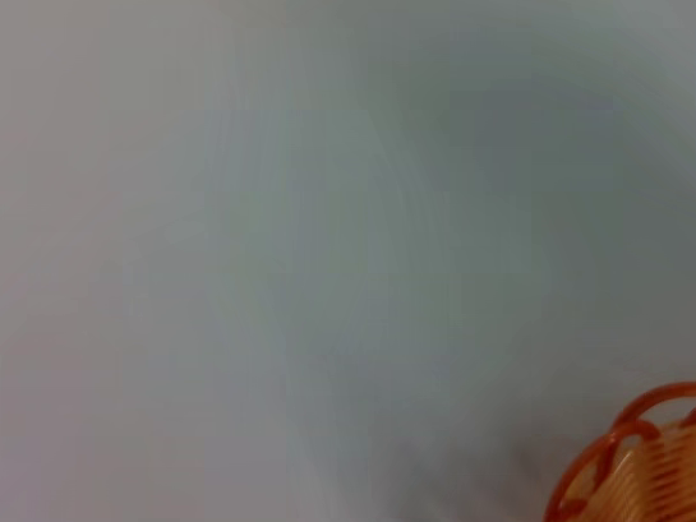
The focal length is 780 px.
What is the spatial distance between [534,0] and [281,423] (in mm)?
185

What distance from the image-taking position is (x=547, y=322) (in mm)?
243

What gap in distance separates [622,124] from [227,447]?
0.173 metres

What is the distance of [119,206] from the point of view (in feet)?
0.855

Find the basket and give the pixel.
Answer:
(674,484)

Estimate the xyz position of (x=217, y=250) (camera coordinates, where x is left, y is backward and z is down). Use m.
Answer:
(0.042, -0.251, -0.003)

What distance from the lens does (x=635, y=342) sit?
240 mm

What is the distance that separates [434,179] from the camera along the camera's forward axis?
0.263 metres

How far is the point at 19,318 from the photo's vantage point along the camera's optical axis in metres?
0.246

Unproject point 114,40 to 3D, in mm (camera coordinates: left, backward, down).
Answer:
(86, -290, -82)

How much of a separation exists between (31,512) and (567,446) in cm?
15.4

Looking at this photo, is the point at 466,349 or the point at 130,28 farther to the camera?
the point at 130,28

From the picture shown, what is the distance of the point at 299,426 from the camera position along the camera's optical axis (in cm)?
22.8

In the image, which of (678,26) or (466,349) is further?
(678,26)

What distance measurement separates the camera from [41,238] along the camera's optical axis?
25.7cm

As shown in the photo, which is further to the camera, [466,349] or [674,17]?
[674,17]

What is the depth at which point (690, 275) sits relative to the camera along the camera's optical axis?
0.249m

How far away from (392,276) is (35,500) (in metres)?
0.123
